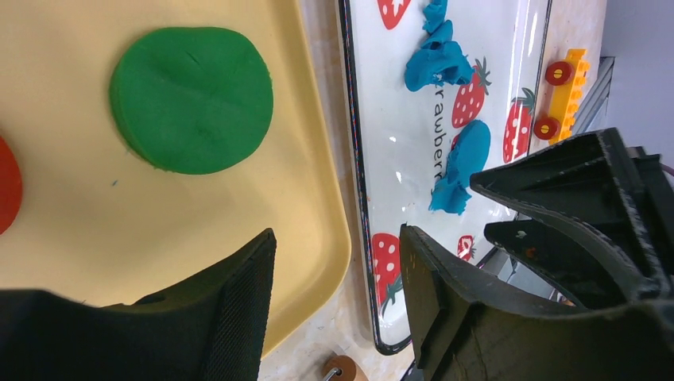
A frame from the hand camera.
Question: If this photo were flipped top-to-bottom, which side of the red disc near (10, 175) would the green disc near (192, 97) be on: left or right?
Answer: Right.

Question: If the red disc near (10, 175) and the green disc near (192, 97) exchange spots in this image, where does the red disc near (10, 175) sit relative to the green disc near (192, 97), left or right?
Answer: Right.

